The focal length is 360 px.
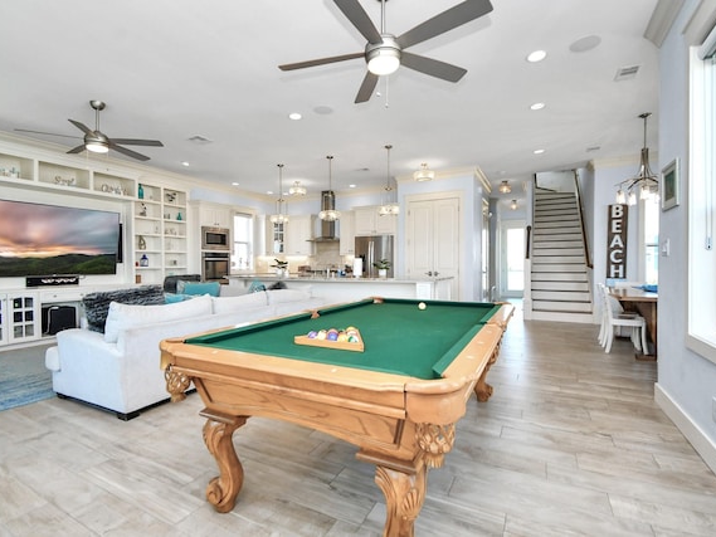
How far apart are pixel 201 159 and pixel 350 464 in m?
5.71

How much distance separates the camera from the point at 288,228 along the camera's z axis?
9.56 m

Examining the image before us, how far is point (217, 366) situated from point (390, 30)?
2823mm

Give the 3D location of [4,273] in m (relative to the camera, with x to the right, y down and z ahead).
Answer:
(-4.99, 0.07, 4.94)

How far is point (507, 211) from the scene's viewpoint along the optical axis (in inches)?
472

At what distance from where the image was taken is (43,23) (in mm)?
2619

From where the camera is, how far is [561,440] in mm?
2373

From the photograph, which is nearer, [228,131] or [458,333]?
[458,333]

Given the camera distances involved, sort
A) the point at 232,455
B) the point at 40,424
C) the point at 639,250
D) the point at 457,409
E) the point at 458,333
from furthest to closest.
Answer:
the point at 639,250 → the point at 40,424 → the point at 458,333 → the point at 232,455 → the point at 457,409

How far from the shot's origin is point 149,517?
64.2 inches

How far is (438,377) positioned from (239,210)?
26.8 feet

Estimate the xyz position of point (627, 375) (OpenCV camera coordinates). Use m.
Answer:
(2.73, 1.09, 3.72)

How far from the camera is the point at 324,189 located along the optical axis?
870 cm

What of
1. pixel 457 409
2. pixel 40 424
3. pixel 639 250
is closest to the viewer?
pixel 457 409

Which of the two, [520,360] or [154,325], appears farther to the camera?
[520,360]

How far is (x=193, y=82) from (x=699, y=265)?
440 cm

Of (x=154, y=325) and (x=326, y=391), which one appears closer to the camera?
(x=326, y=391)

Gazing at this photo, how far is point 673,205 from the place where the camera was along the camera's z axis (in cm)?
265

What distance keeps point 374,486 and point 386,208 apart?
4712 mm

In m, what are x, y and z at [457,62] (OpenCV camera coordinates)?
(0.88, -1.85, 3.23)

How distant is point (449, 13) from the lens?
1.98 meters

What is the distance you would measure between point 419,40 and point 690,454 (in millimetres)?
2974

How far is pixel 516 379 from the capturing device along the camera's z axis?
11.8 ft
